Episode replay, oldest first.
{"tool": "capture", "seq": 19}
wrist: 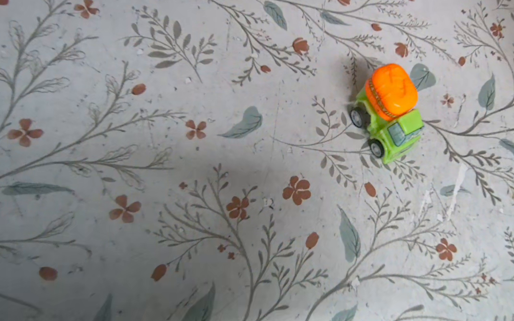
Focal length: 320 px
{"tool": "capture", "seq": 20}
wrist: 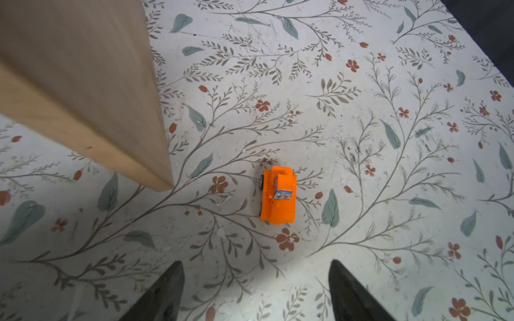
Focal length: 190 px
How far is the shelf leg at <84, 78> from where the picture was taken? 6.9 centimetres
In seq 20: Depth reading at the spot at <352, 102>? 22.2 centimetres
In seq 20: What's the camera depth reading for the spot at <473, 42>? 28.1 centimetres
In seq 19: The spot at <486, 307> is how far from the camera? 18.3 centimetres
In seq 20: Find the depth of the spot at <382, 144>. 21.0 centimetres
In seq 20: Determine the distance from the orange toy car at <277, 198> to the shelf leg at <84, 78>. 12.6 centimetres
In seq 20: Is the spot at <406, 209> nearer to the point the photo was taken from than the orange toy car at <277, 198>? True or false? False
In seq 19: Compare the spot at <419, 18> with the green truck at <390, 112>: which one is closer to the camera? The green truck at <390, 112>
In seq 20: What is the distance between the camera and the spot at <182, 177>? 17.3 centimetres
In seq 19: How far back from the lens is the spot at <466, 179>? 20.5 centimetres
